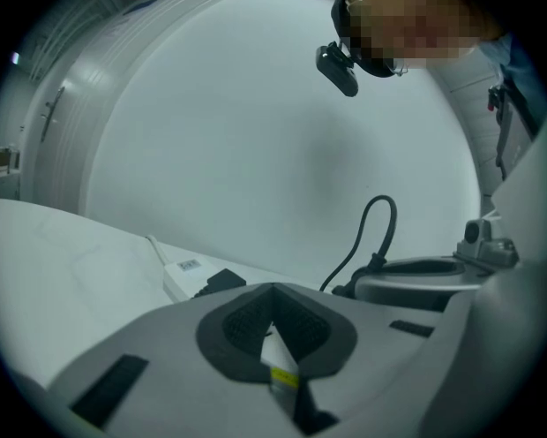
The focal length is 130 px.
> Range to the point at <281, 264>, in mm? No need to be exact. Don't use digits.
Four hundred seventy millimetres.
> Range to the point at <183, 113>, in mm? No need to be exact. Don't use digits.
Three hundred twenty millimetres.
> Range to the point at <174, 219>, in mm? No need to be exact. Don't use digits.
Four hundred twenty millimetres.
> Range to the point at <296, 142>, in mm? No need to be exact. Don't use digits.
Three hundred sixty-eight millimetres.
